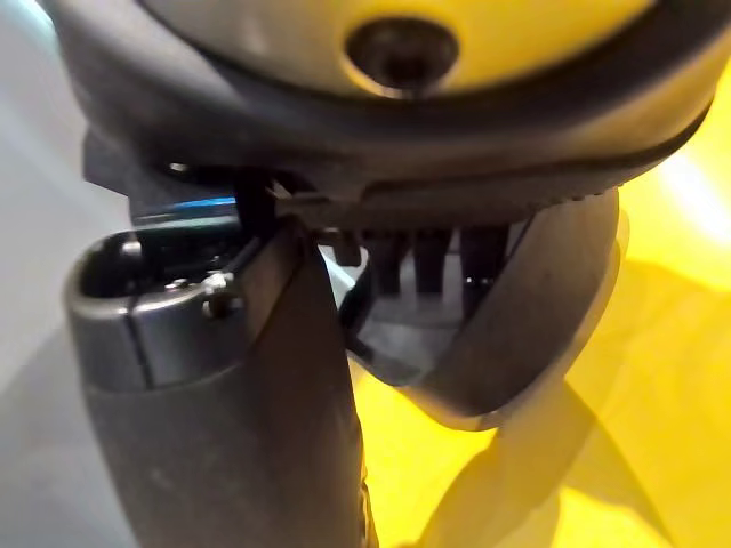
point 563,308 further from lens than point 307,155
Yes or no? Yes.
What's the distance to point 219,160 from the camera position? 55 mm.
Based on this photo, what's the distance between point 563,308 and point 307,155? 84 mm.
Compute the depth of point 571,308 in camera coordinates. 100 mm.
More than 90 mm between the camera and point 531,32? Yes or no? No.
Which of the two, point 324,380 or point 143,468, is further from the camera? Point 324,380.
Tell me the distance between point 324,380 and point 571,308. 74 mm.
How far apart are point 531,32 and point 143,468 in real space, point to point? 78 mm.
